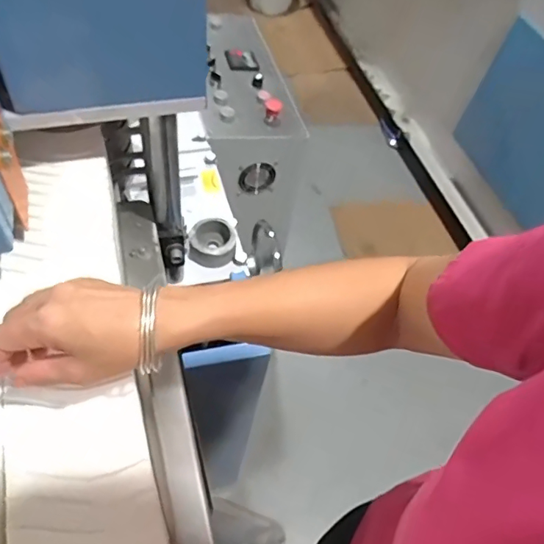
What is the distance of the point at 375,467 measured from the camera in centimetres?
140.6

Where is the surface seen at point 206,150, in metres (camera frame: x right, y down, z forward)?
(-0.128, -0.236, 0.972)

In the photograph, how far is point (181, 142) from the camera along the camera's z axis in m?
0.988

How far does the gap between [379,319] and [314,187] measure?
1.704 m

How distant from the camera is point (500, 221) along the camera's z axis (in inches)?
73.87

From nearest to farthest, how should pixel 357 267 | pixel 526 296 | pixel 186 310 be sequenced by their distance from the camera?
pixel 526 296 < pixel 186 310 < pixel 357 267

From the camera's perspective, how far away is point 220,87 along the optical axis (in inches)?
43.82

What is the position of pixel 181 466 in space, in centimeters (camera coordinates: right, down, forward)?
(-8.5, 18.2, 44.8)

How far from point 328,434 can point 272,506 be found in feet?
0.831

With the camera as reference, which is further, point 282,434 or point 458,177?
point 458,177

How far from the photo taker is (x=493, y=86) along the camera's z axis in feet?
4.887

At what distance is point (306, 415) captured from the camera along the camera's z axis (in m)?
1.409

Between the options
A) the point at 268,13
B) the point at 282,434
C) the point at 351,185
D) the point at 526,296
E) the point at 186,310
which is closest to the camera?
the point at 526,296

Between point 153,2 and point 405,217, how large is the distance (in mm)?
1868

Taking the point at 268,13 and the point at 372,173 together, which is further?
the point at 268,13

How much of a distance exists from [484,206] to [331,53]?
3.447 ft

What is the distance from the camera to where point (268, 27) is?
2.621 m

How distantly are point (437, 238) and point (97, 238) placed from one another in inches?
78.09

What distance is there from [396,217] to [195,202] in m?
1.455

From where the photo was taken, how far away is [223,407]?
4.494 ft

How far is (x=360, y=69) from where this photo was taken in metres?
2.332

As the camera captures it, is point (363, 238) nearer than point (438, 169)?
No

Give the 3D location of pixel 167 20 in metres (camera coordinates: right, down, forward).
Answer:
(-0.098, -0.233, 0.468)
